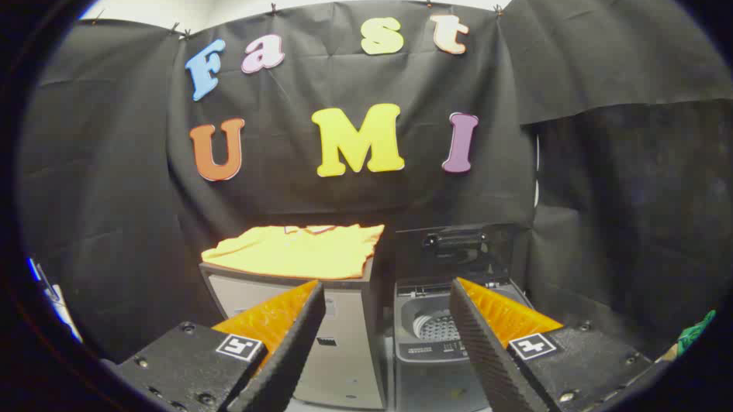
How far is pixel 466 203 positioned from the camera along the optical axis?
1.045 metres

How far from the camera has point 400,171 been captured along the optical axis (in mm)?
1003

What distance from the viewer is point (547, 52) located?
1.880 ft

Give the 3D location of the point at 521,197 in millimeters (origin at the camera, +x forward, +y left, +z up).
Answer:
(919, -658, 32)

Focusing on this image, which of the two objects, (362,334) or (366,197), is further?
(366,197)

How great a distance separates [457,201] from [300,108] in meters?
0.812

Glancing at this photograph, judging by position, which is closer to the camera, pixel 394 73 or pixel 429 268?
pixel 429 268

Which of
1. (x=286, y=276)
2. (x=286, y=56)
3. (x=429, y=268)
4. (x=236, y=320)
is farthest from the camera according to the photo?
(x=286, y=56)

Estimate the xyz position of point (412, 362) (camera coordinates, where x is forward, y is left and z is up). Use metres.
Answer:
(0.432, -0.087, -0.398)

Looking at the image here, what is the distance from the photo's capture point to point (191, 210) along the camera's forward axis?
101.4 centimetres

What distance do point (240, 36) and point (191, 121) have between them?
21.71 inches

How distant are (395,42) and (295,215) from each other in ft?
3.257

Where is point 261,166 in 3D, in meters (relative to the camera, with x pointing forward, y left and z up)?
(0.993, 0.453, 0.186)

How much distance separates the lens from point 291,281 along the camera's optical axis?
0.427m

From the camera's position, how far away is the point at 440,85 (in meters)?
0.913

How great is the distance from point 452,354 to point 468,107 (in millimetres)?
1031

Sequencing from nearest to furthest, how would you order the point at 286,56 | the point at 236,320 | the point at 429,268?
the point at 236,320
the point at 429,268
the point at 286,56

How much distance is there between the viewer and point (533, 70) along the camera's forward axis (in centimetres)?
70.8

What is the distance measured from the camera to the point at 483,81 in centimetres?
89.7

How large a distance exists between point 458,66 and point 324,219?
3.243 ft

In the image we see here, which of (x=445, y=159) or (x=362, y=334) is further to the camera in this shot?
(x=445, y=159)

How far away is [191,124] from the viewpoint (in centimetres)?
93.4

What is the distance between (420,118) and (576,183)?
0.701 m
